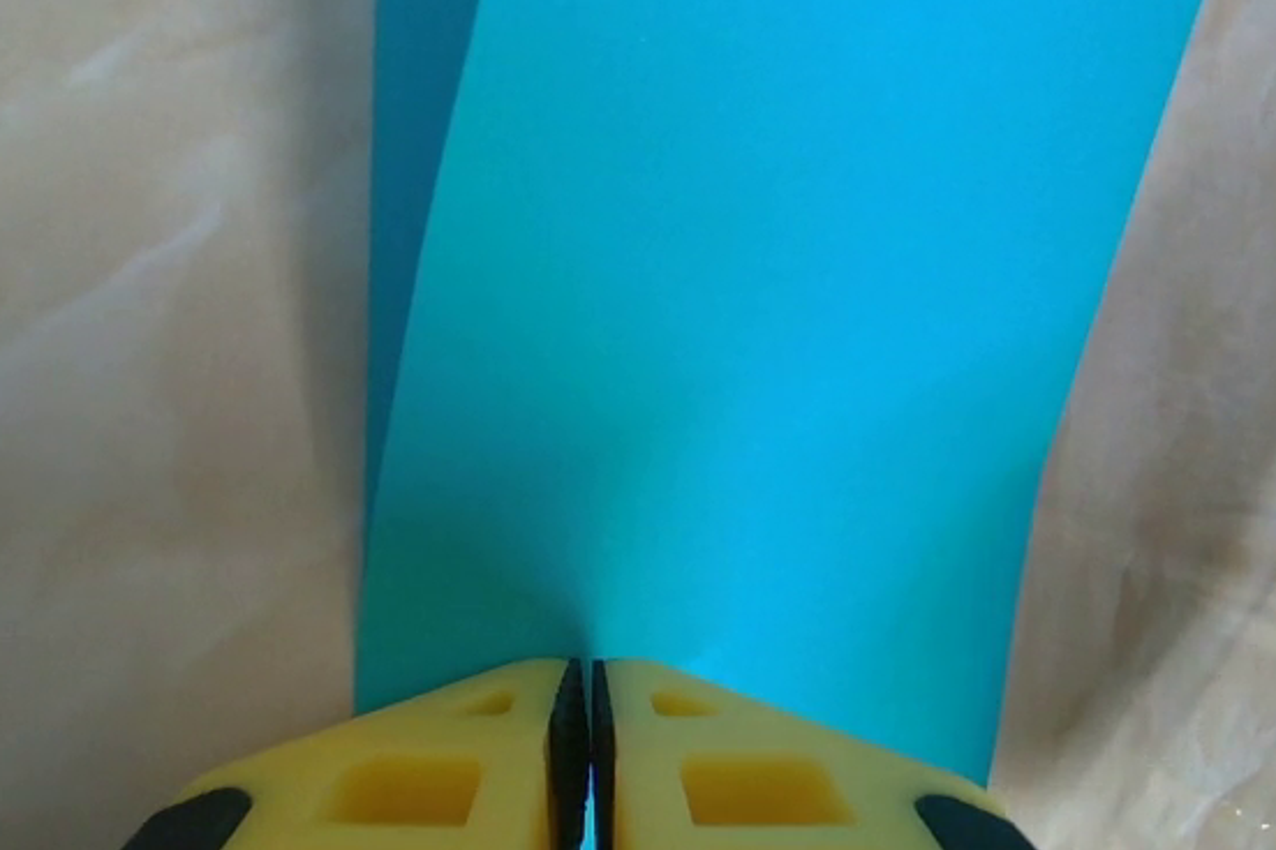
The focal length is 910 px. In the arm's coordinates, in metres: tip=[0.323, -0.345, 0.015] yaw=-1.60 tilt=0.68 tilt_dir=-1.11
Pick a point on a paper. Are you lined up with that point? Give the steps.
Paper: at (775, 269)
Where the gripper would land if lowered vertically: (579, 698)
Offset right in the image ≈ 0.024 m
Offset up in the image ≈ 0.044 m
Image right, in the arm's axes = (cos(yaw), sin(yaw)) = (cos(-1.60), sin(-1.60)) = (-0.029, -1.000)
Image up, in the arm's axes = (-sin(yaw), cos(yaw)) = (1.000, -0.029)
Move = offset right · image right + offset up · image up = 0.024 · (-0.029, -1.000) + 0.044 · (1.000, -0.029) = (0.043, -0.025) m
Goal = tip + move = (0.323, -0.345) + (0.043, -0.025) = (0.366, -0.370) m
Distance to move = √(0.043² + (-0.025)²) = 0.050 m
Lined up (within 0.02 m)? 0.050 ≥ 0.02, so no
